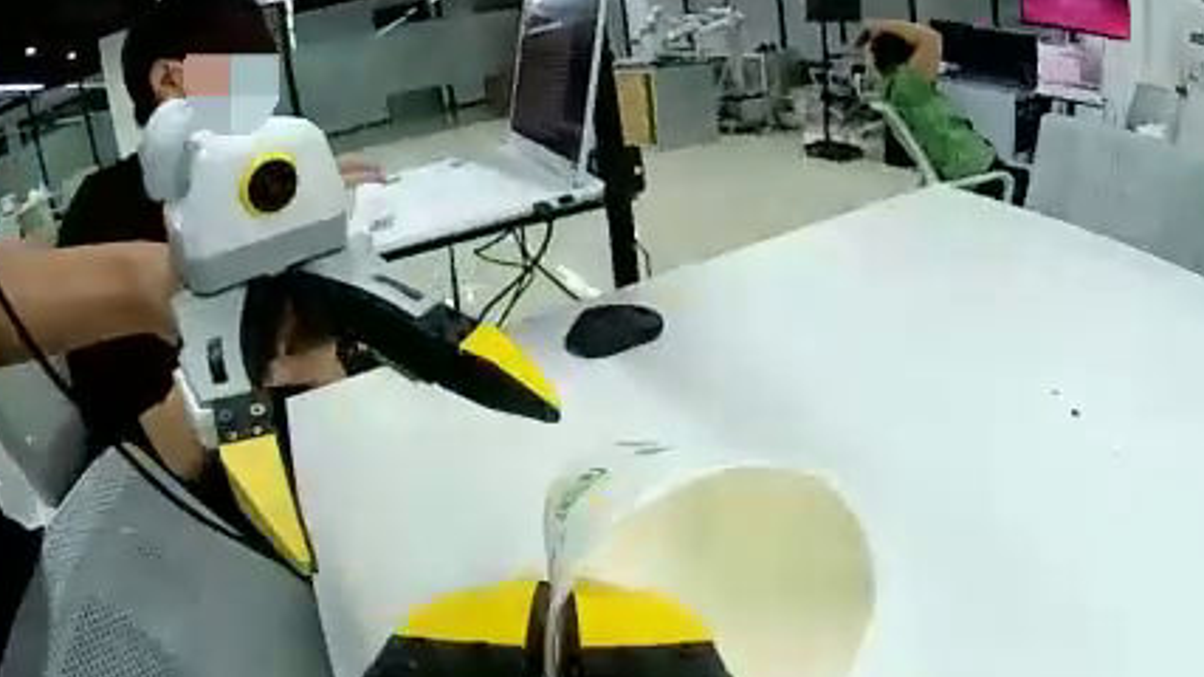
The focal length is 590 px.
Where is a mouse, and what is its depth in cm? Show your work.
Location: (616, 328)
Opposite edges: (570, 330), (664, 330)
Apparent size = 664 − 570 = 94 px
Real size ≈ 9.7 cm
Distance = focal length × real size / apparent size = 590 × 9.7 / 94 = 60.9 cm
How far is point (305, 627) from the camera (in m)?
0.325
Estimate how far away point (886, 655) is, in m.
0.245
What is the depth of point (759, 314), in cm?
63.2
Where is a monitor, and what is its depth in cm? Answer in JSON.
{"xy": [559, 60], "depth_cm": 64.2}
